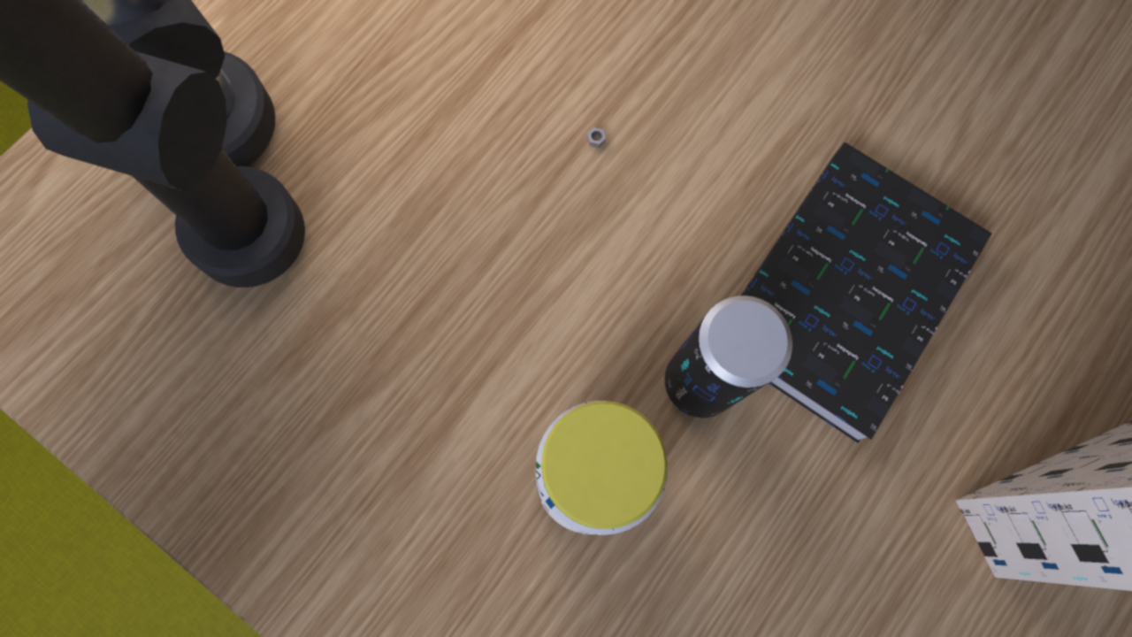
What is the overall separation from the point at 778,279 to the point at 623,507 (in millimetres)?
225

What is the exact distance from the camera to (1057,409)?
58.3 centimetres

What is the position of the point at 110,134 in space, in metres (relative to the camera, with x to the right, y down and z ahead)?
(-0.220, -0.089, 0.388)

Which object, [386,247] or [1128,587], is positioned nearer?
[1128,587]

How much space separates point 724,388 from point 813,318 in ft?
0.467

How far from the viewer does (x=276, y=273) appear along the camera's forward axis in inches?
22.68

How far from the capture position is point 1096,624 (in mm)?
546

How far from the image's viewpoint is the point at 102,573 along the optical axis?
4.566 ft

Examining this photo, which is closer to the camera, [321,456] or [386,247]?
[321,456]

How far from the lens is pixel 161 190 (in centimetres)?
45.7

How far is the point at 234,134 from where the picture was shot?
576 mm

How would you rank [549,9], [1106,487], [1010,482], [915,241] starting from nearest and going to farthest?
[1106,487]
[1010,482]
[915,241]
[549,9]

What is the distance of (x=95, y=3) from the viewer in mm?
441

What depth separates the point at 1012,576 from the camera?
20.85 inches

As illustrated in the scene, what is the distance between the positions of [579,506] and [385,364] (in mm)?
204

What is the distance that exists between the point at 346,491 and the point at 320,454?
32mm

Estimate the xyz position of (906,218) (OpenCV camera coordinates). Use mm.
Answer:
(251, -73, 591)
